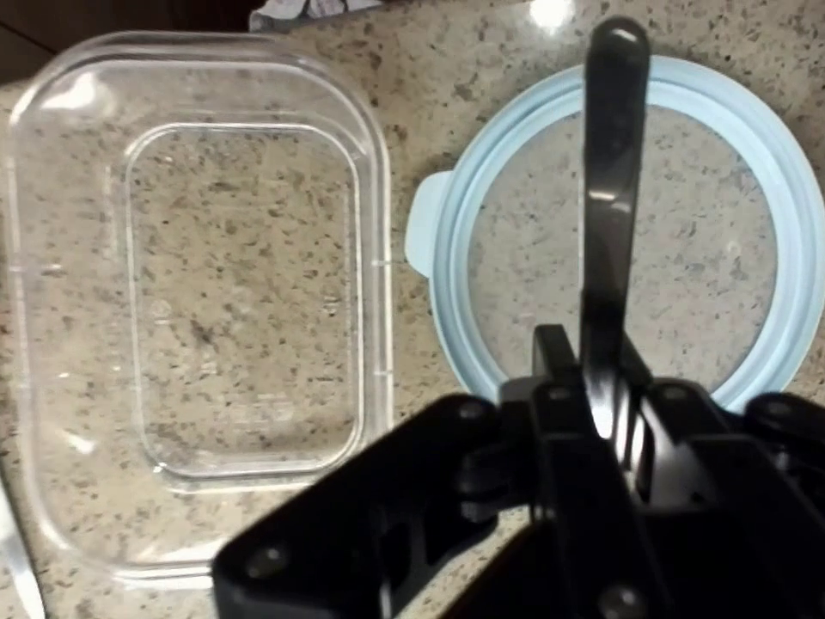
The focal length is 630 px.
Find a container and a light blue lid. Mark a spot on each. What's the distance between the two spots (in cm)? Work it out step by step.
Container: at (202, 267), depth ≈ 27.7 cm
Light blue lid: at (732, 246), depth ≈ 30.7 cm
Difference in the image plane ≈ 24.5 cm
Depth difference = 30.7 - 27.7 = 3.0 cm
Total distance = sqrt(difference in the image plane^2 + depth difference^2) = sqrt(24.5^2 + 3.0^2) = 24.7 cm
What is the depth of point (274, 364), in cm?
28.5
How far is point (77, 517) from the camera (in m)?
0.280
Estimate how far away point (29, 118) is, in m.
0.262
